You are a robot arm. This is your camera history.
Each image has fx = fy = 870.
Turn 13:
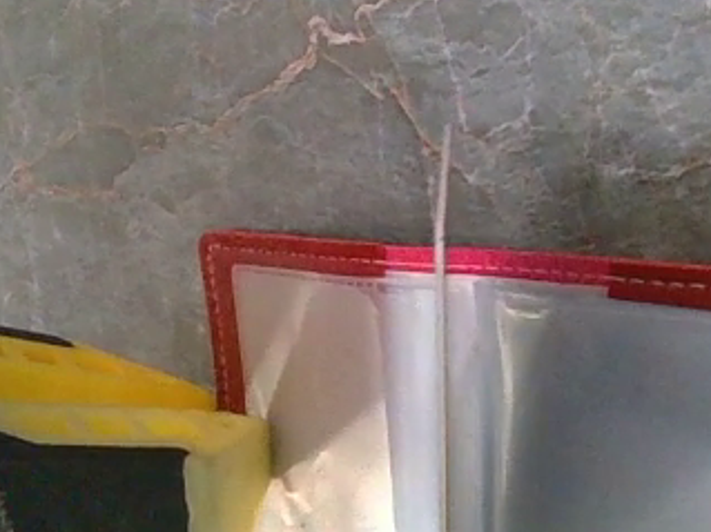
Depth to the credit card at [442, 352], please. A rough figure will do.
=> 0.15 m
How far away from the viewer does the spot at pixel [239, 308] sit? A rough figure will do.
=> 0.19 m
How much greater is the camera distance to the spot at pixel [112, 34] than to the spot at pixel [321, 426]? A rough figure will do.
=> 0.04 m
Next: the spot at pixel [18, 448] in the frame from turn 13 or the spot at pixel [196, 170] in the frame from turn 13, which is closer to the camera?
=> the spot at pixel [18, 448] in the frame from turn 13
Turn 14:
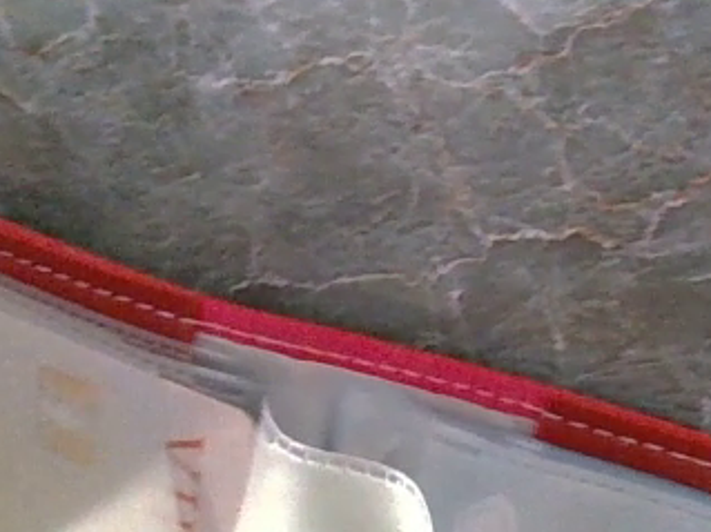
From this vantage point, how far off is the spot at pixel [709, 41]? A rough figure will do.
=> 0.09 m
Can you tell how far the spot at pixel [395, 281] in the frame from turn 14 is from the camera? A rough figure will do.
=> 0.11 m
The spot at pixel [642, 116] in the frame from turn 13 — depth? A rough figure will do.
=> 0.12 m
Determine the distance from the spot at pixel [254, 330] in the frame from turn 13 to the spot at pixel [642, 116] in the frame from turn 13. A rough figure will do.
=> 0.09 m
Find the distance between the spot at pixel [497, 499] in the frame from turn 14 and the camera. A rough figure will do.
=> 0.11 m
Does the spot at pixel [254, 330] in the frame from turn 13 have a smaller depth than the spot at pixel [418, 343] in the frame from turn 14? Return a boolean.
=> false
